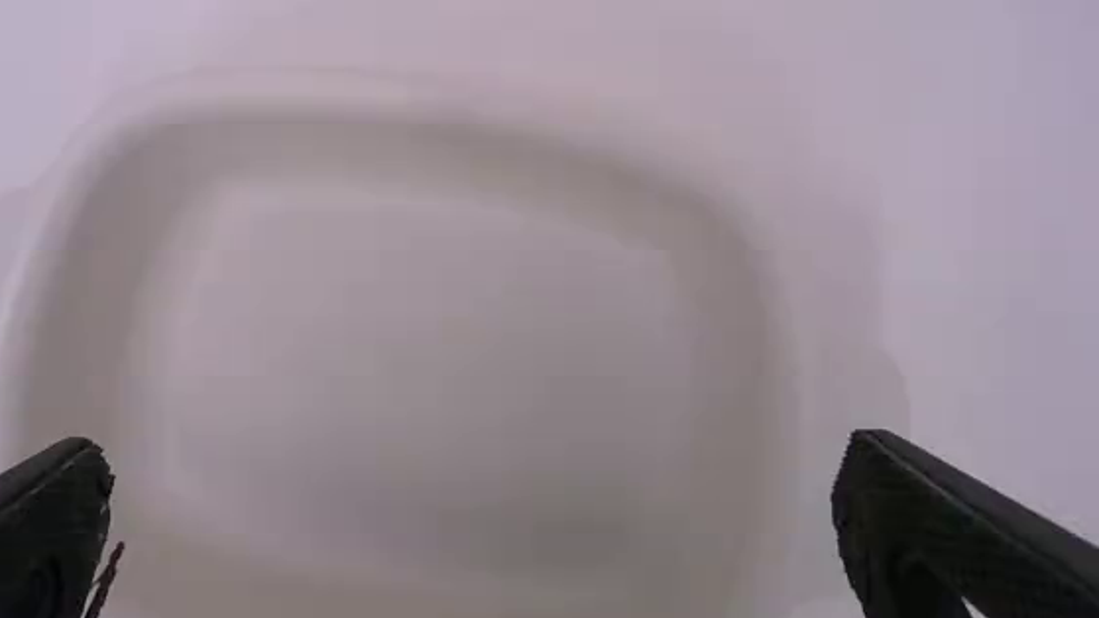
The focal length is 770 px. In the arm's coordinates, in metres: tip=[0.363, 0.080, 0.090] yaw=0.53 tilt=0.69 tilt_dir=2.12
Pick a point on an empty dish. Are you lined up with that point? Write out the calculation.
Empty dish: pixel (429, 345)
Going straight down, the gripper lands at: (486, 424)
Offset right in the image ~ -0.016 m
Offset up in the image ~ 0.022 m
Image right, in the arm's axes = (cos(yaw), sin(yaw)) = (cos(0.53), sin(0.53)) = (0.863, 0.506)
Image up, in the arm's axes = (-sin(yaw), cos(yaw)) = (-0.506, 0.863)
Move = offset right * image right + offset up * image up = -0.016 * (0.863, 0.506) + 0.022 * (-0.506, 0.863) = (-0.025, 0.011) m
New position = tip + move = (0.363, 0.080) + (-0.025, 0.011) = (0.338, 0.091) m
Length of the move = sqrt((-0.025)**2 + 0.011**2) = 0.027 m
Lined up (within 0.02 m)? 0.027 >= 0.02, so no
